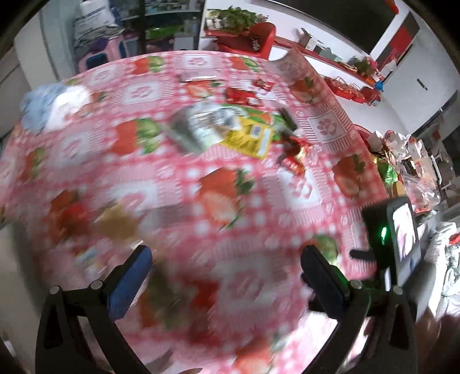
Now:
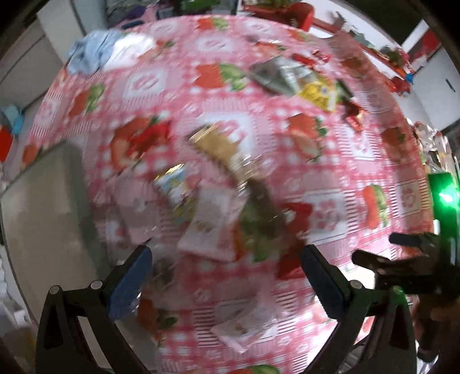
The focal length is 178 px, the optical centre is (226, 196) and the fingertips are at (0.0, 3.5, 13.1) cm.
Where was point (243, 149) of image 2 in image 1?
[147, 224]
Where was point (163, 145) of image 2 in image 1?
[82, 222]
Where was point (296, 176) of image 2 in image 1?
[205, 248]
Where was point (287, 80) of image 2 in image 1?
[196, 134]
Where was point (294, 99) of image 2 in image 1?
[213, 151]
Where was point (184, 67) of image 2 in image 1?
[105, 129]
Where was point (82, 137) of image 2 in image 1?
[29, 205]
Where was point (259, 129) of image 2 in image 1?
[165, 199]
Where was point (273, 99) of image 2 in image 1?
[186, 158]
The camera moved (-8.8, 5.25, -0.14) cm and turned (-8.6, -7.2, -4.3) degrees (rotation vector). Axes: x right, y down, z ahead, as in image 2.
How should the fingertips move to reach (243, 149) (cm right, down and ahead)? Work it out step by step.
Match in image 1: (147, 224)
Lens distortion: too large to triangulate
Depth ≈ 20.2 cm
Right of the camera ≈ 2.0 cm
Down from the camera ≈ -5.5 cm
Offset = (right, down, depth) - fingertips = (2.0, -5.5, 20.2) - (0.0, 3.5, 13.1) = (2.0, -9.0, 7.1) cm
Between the fingers? no
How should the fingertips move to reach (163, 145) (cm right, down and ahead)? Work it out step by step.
Match in image 1: (82, 222)
Lens distortion: too large to triangulate
Depth ≈ 19.3 cm
Right of the camera ≈ -7.4 cm
Down from the camera ≈ -6.0 cm
Offset = (right, down, depth) - fingertips = (-7.4, -6.0, 19.3) - (0.0, 3.5, 13.1) = (-7.4, -9.5, 6.2) cm
Between the fingers? no
